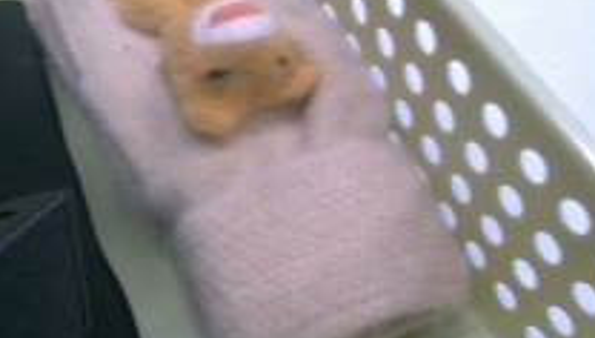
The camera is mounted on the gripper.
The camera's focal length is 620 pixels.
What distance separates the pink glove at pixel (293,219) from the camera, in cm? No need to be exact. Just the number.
16
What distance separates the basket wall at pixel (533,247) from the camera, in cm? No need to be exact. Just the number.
15
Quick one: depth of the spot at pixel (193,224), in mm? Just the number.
167
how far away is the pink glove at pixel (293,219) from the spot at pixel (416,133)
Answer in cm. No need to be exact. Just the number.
5
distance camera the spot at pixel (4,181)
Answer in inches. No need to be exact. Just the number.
7
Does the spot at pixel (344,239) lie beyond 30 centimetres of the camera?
No
